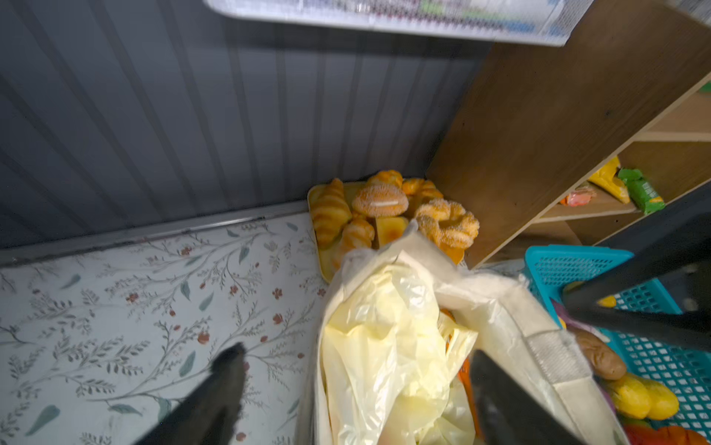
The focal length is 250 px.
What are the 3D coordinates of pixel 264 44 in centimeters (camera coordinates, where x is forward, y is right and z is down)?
(31.2, -11.5, -20.9)

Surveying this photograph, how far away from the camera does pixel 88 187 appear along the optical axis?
37.4 centimetres

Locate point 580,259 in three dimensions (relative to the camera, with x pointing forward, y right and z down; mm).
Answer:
(470, 425, 64)

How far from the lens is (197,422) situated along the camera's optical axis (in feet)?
0.219

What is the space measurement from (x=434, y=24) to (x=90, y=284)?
56.5 centimetres

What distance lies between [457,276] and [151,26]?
0.398 meters

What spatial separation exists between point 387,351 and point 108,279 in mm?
451

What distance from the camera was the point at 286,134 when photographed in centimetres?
42.4

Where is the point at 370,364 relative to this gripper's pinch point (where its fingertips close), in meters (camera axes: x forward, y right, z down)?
(0.100, 0.013, 0.052)

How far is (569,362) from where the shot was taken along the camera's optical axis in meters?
0.214

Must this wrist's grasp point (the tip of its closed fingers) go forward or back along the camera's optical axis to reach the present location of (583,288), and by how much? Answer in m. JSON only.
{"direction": "forward", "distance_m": 0.041}

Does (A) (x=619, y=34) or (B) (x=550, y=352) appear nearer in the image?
(B) (x=550, y=352)

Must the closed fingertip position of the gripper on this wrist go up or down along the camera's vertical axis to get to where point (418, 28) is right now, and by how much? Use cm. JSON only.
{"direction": "up", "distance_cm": 21.9}

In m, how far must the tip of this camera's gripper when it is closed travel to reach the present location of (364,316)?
0.118

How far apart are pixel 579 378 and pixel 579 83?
310mm

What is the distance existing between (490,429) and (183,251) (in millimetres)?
491

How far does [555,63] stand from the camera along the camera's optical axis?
0.331m

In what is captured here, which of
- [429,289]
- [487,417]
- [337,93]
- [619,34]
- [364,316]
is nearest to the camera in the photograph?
[487,417]

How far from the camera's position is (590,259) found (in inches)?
18.69

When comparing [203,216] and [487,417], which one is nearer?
[487,417]

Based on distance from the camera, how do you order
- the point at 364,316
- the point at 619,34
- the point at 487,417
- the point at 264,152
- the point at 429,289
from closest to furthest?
the point at 487,417 < the point at 364,316 < the point at 429,289 < the point at 619,34 < the point at 264,152

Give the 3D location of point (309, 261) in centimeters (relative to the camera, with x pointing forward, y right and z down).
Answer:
(46.6, -8.6, 6.7)

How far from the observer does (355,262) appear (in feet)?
0.693

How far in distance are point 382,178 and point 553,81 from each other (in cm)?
31.2

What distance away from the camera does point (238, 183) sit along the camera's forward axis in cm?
46.9

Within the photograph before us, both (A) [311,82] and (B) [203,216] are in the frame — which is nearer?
(A) [311,82]

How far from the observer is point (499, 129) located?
423 millimetres
